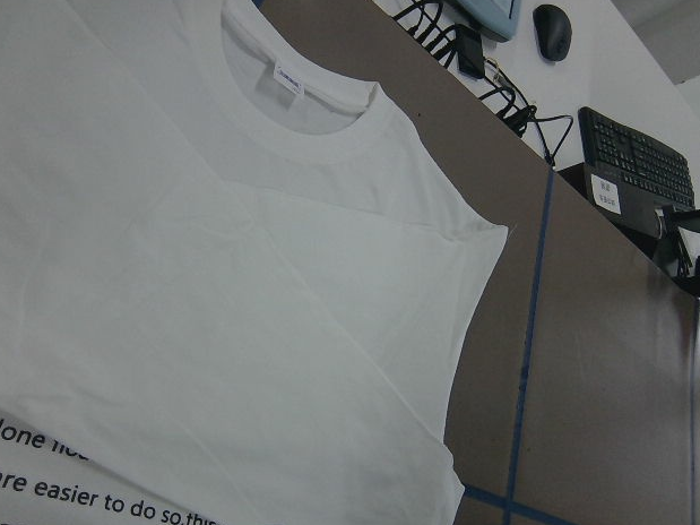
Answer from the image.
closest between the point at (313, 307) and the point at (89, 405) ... point at (89, 405)
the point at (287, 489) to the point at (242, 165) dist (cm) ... 23.0
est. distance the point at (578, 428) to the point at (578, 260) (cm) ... 20.4
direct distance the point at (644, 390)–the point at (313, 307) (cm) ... 53.4
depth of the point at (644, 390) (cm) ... 69.9
